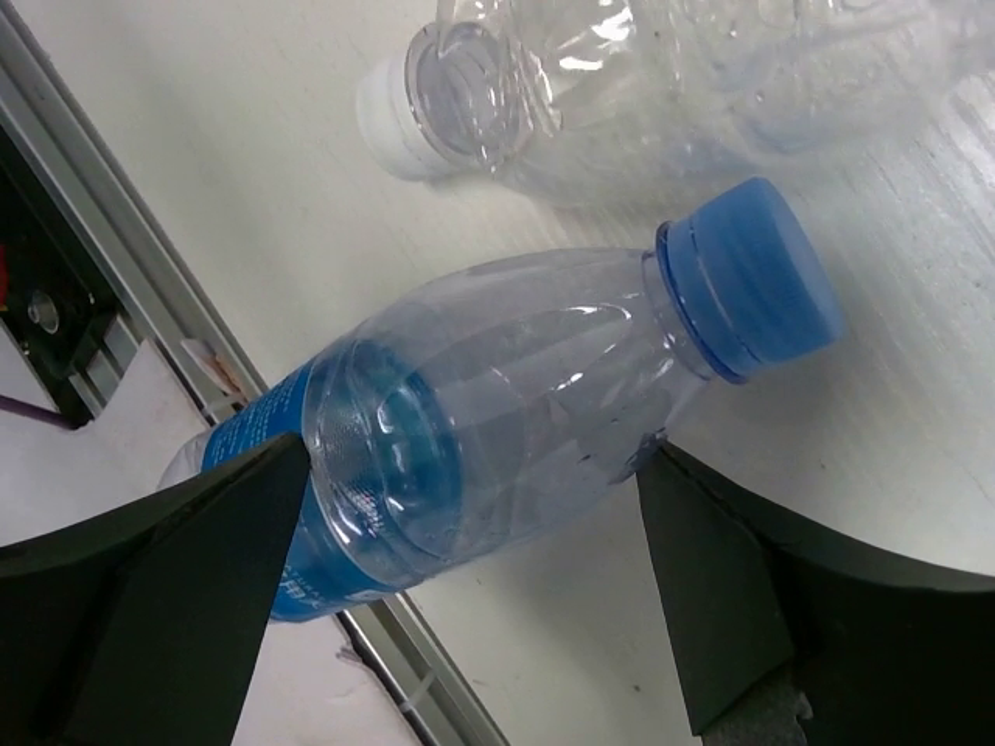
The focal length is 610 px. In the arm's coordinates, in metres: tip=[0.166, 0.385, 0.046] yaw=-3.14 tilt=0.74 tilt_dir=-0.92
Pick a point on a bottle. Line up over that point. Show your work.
Bottle: at (478, 412)
Going straight down, the gripper lands at: (472, 450)
Error right in the image ~ 0.011 m
Error up in the image ~ 0.017 m
Image right, in the arm's axes = (cos(yaw), sin(yaw)) = (cos(-3.14), sin(-3.14)) = (-1.000, -0.002)
Image up, in the arm's axes = (-sin(yaw), cos(yaw)) = (0.002, -1.000)
Move = error right * image right + error up * image up = 0.011 * (-1.000, -0.002) + 0.017 * (0.002, -1.000) = (-0.011, -0.017) m
New position = tip + move = (0.166, 0.385) + (-0.011, -0.017) = (0.155, 0.368) m
Length of the move = sqrt((-0.011)**2 + (-0.017)**2) = 0.02025 m
Lined up already (within 0.02 m)? 0.02025 >= 0.02, so no
